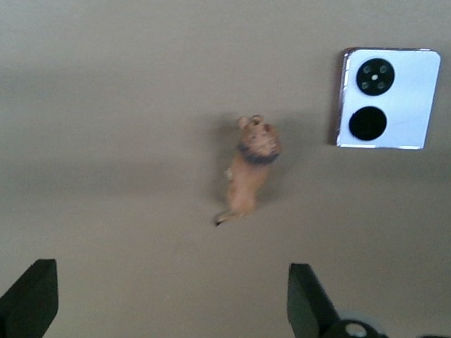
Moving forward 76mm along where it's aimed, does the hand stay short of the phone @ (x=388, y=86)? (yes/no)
yes

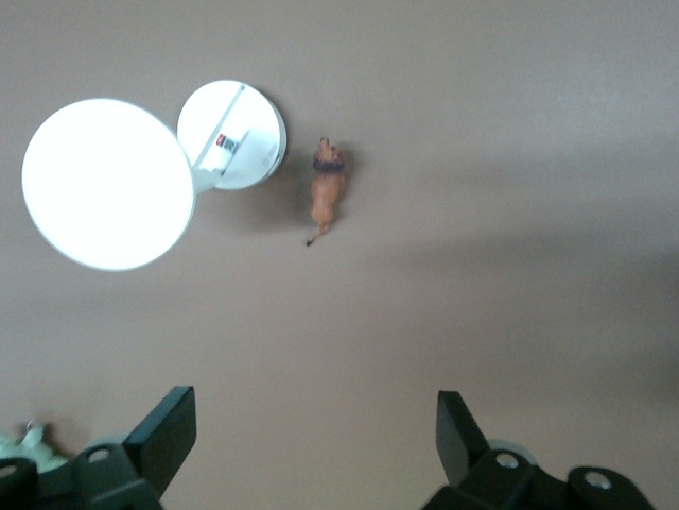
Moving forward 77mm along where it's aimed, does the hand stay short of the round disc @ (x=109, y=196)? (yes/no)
yes

